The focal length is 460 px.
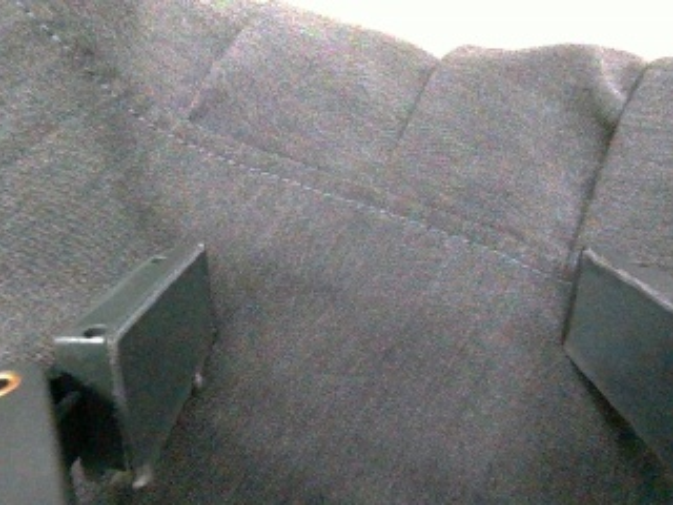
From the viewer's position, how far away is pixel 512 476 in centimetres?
9.9

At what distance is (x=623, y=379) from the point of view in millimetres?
77

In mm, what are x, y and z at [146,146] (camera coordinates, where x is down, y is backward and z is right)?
(-31, -133, -55)

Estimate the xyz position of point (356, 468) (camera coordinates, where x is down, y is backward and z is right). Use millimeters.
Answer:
(48, -100, 4)

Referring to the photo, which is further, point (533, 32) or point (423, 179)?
point (533, 32)

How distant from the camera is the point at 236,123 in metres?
0.14

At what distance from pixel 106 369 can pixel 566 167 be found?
12.1 cm

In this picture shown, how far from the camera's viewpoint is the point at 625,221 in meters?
0.10

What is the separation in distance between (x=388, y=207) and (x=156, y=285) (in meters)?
0.07

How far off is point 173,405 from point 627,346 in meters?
0.08

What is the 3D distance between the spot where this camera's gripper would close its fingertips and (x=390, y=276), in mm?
6

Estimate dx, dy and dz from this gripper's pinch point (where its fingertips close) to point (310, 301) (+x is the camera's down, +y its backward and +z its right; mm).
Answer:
(6, -3, -17)

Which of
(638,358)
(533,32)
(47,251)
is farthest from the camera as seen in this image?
(533,32)

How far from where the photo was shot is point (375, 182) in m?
0.13

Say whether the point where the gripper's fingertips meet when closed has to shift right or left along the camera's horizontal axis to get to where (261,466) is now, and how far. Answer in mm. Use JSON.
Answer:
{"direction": "left", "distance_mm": 27}

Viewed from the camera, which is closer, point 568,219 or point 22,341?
point 22,341

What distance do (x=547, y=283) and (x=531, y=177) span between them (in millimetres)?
35

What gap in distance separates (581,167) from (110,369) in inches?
4.87

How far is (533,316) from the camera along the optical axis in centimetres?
10.3

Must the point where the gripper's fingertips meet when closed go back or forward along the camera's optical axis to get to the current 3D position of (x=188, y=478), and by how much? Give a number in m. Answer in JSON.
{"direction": "back", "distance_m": 0.023}

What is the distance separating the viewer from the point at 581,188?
0.12 m

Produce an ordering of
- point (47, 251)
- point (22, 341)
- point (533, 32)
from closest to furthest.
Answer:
point (22, 341) → point (47, 251) → point (533, 32)

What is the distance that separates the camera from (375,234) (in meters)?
0.12

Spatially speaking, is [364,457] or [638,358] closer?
[638,358]

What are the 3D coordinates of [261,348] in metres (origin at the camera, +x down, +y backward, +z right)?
(0.022, -0.107, -0.017)

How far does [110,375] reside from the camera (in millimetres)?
62

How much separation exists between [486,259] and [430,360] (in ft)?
0.10
